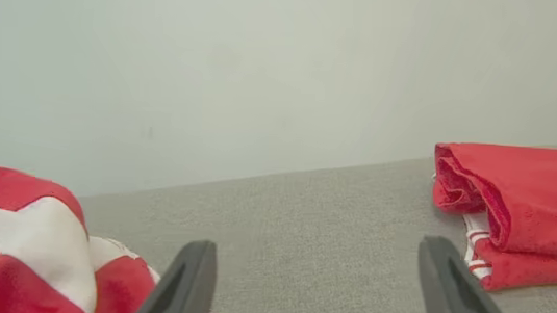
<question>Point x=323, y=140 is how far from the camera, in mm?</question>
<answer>Roughly 634 millimeters.</answer>
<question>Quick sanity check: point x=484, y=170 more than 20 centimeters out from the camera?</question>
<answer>yep</answer>
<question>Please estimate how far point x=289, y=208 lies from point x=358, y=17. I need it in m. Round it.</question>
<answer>Close to 0.30 meters.</answer>
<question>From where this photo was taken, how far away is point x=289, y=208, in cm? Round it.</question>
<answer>35 centimeters from the camera.</answer>
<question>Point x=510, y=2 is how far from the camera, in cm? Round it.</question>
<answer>Estimated at 54 centimeters.</answer>
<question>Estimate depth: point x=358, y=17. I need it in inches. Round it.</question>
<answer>About 23 inches.</answer>
